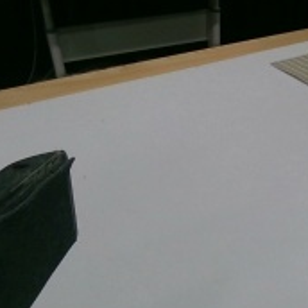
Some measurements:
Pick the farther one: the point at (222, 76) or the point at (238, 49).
The point at (238, 49)
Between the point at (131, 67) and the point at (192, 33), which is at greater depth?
The point at (192, 33)
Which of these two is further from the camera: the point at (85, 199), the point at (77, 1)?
The point at (77, 1)
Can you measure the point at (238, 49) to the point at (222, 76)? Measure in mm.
About 135 mm
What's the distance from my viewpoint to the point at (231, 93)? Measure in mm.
About 424 mm
